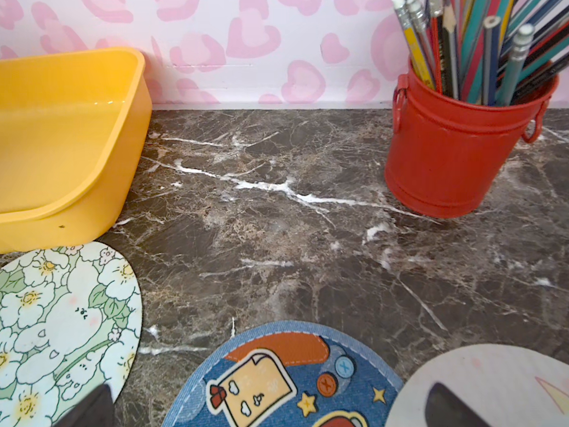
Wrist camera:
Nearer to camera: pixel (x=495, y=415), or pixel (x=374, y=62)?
Pixel (x=495, y=415).
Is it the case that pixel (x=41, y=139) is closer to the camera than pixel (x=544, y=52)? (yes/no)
No.
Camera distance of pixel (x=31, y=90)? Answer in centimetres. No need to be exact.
39 cm.
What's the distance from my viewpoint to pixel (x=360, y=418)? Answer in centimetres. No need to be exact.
22 cm.
